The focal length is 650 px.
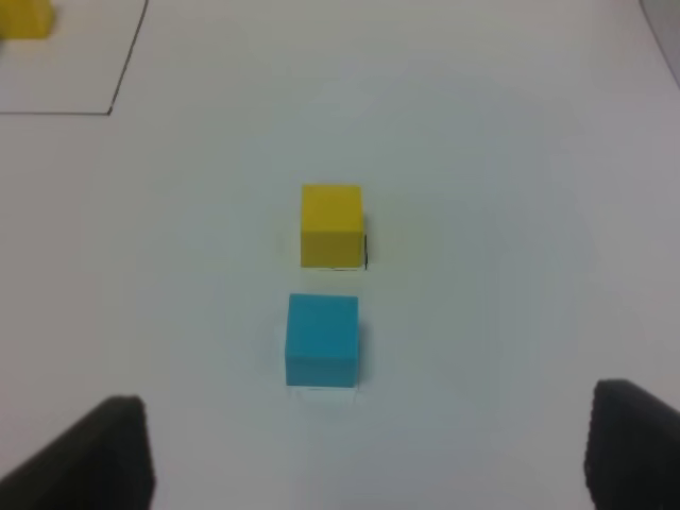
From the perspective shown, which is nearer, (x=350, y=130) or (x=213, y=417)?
(x=213, y=417)

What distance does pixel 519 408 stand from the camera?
1.035 ft

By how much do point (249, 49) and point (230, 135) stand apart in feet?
0.314

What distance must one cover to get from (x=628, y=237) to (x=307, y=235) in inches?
7.62

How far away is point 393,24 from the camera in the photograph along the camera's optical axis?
51.5cm

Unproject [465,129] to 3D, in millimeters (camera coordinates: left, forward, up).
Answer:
(-84, 441, 86)

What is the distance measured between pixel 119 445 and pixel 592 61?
1.590 ft

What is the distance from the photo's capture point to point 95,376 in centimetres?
31.7

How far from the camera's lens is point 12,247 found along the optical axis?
1.194 feet

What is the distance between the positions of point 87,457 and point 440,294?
27.6cm

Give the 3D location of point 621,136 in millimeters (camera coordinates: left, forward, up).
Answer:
(-189, 442, 81)

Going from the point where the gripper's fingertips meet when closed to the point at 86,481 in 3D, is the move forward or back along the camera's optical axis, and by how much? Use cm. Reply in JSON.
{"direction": "back", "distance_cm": 2.7}

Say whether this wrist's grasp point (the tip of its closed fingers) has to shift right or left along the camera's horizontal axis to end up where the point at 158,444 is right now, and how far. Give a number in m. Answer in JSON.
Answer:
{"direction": "left", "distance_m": 0.086}

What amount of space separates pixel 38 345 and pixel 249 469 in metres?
0.126

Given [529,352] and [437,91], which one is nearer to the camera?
[529,352]

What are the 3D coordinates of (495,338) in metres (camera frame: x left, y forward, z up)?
(-0.080, 0.339, -0.043)

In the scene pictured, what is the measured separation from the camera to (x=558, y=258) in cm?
37.4

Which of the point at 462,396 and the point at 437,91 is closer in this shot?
the point at 462,396

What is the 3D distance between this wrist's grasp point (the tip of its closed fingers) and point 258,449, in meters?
0.191

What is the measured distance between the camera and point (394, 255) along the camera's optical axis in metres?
0.371

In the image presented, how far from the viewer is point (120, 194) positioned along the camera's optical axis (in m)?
0.392

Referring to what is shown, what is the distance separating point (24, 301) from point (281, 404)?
148 millimetres

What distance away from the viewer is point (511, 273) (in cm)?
36.6

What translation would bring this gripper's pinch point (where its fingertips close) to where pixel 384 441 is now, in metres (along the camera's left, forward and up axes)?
(-0.017, 0.182, -0.056)

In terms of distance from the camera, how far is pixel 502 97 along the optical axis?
0.464 metres
